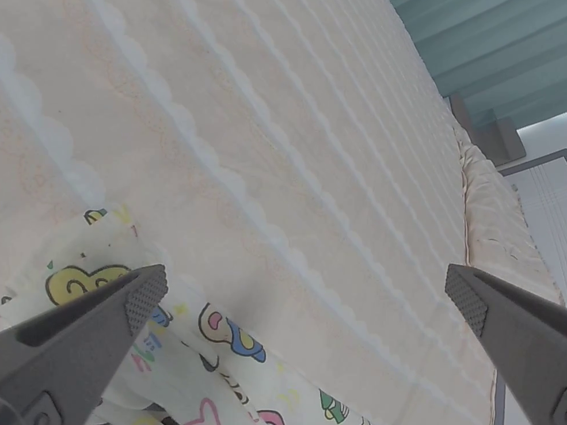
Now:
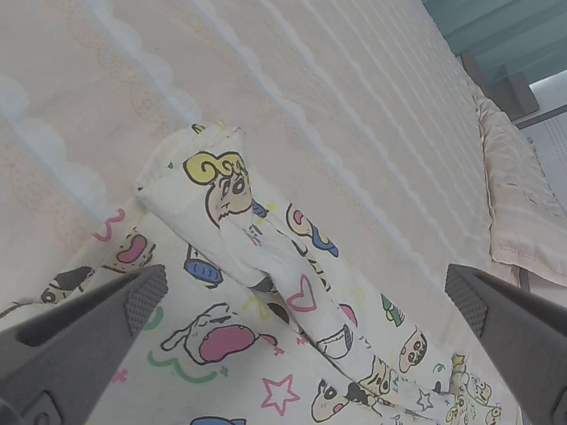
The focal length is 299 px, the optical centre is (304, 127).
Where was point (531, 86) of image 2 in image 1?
[519, 132]
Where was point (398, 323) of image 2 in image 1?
[340, 419]
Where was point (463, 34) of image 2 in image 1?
[453, 76]
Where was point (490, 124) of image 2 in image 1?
[474, 172]
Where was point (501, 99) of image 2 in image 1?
[488, 145]
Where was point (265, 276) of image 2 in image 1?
[152, 404]
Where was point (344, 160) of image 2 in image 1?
[291, 238]
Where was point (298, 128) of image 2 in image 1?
[234, 205]
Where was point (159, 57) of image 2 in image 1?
[61, 121]
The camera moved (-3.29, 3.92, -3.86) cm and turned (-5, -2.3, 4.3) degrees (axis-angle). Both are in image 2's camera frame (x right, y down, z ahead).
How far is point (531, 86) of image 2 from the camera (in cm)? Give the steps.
Match in image 1: (519, 132)
Lens distortion: too large to triangulate
Depth by eye ≈ 140.4 cm
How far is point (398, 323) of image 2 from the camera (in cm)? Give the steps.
Match in image 1: (340, 419)
Lens distortion: too large to triangulate
Depth by eye ≈ 24.0 cm
